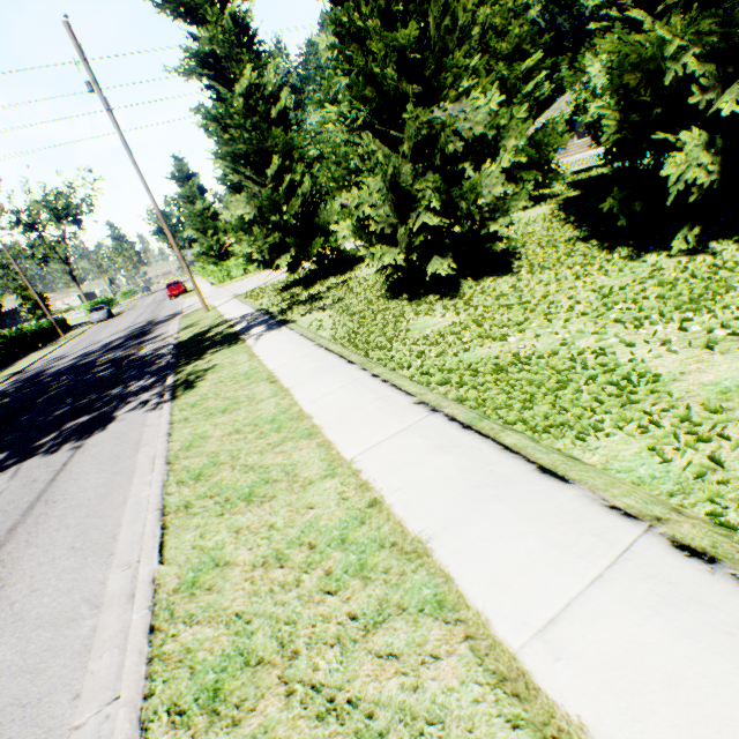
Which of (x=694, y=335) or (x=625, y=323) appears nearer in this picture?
(x=694, y=335)

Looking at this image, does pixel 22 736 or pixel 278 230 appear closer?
pixel 22 736

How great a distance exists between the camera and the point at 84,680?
104 inches

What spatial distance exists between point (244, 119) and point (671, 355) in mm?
14998

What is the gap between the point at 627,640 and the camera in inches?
71.9

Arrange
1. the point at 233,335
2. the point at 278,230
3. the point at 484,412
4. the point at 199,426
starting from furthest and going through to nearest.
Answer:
1. the point at 278,230
2. the point at 233,335
3. the point at 199,426
4. the point at 484,412

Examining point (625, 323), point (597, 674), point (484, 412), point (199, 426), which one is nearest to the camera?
point (597, 674)

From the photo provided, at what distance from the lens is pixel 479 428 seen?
3662 mm

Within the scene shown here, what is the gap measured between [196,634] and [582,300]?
6502mm

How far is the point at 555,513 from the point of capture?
2.58m

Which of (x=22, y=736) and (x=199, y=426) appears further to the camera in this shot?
(x=199, y=426)

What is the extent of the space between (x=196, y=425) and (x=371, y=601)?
4518 millimetres

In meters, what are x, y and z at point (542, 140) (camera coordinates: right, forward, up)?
(7.41, 15.86, 9.84)

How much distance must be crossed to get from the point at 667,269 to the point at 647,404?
396 centimetres

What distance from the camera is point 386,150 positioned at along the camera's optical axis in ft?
23.8

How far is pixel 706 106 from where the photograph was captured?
18.1 ft

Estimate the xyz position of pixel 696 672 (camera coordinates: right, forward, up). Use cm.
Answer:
(146, 165, -135)

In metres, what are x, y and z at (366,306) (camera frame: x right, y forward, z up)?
(-0.08, 9.90, 1.69)

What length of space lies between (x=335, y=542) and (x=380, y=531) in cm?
37

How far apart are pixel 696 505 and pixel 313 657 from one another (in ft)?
8.61

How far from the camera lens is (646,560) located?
2127 millimetres

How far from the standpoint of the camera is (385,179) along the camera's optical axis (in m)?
6.60

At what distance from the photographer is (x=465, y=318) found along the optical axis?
6766mm
